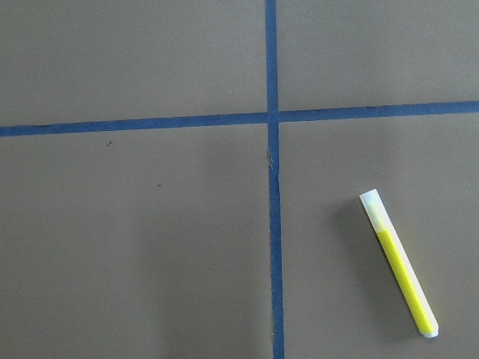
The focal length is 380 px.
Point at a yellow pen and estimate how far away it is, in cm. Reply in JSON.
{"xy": [407, 278], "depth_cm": 32.5}
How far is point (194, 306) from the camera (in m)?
0.355
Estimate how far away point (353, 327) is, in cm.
33.8
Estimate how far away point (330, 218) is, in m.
0.345
